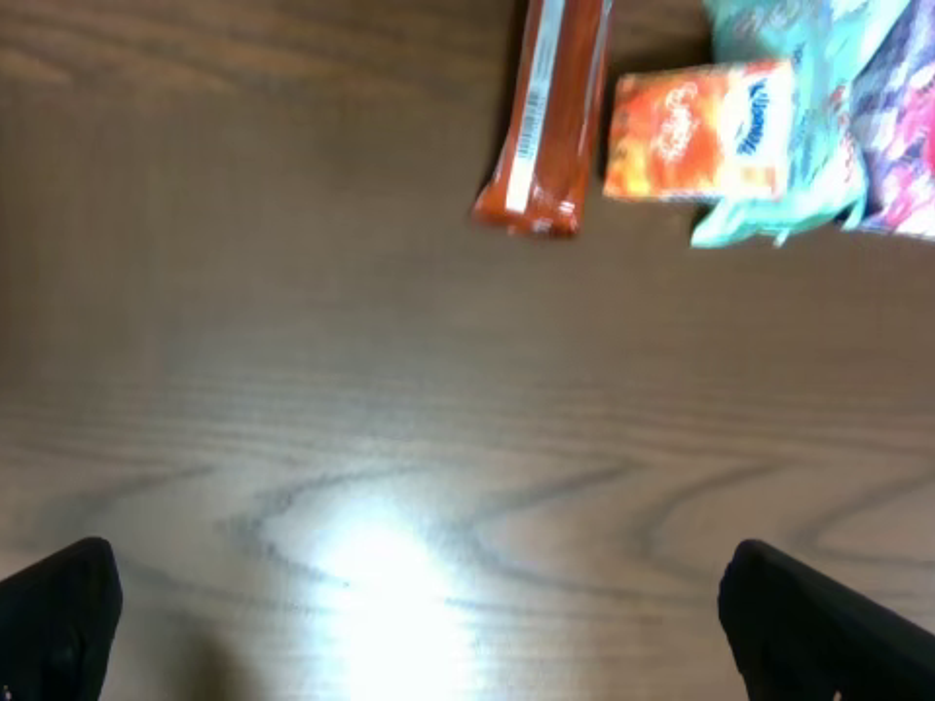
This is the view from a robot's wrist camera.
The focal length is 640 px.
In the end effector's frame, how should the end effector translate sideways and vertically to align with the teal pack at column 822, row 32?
You'd move 17.1 centimeters right and 7.7 centimeters up.
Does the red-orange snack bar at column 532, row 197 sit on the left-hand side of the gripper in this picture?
No
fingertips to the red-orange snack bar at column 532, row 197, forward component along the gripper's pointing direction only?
Roughly 21.9 centimeters.
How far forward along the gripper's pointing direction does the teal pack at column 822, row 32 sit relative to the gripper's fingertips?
The teal pack at column 822, row 32 is 22.7 centimeters ahead.
